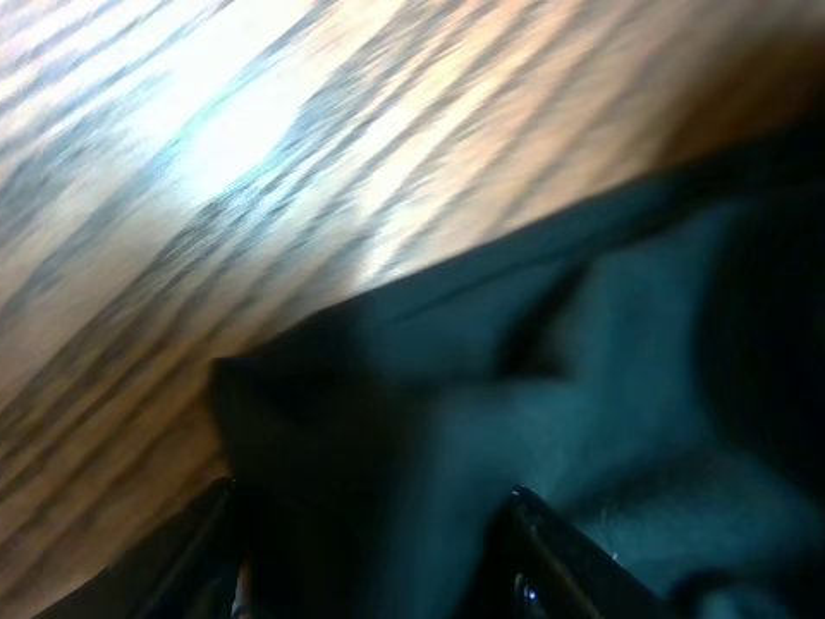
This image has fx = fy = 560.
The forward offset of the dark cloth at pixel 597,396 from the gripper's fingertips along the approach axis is 25 mm.
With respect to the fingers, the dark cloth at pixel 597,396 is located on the right.
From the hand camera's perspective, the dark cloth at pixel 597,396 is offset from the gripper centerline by 6 mm up.
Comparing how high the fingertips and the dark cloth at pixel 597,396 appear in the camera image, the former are lower.
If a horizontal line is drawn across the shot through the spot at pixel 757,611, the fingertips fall above it.
